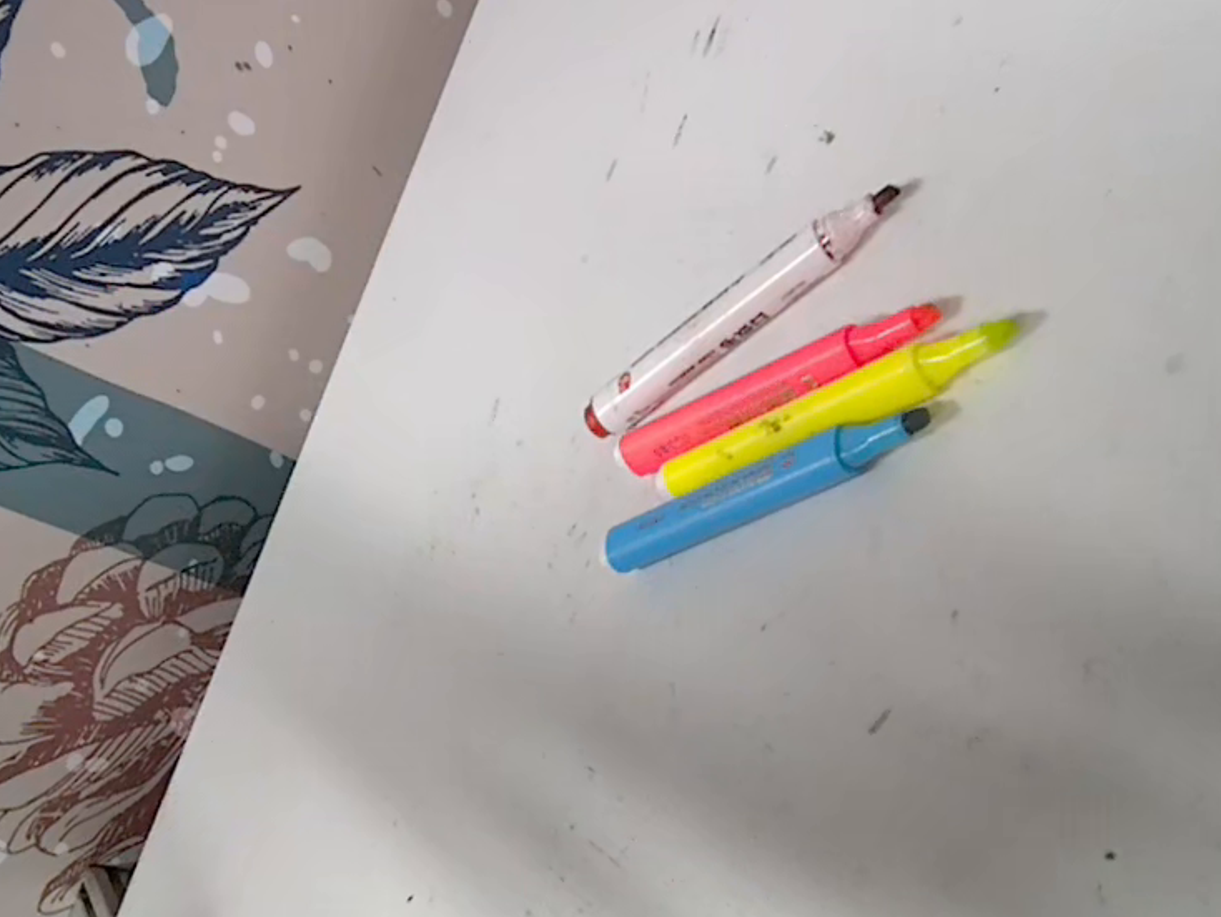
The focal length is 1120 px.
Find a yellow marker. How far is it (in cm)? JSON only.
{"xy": [882, 390], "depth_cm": 31.2}
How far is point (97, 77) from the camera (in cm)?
59.9
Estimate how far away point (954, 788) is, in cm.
27.5
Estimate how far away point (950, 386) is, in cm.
30.8
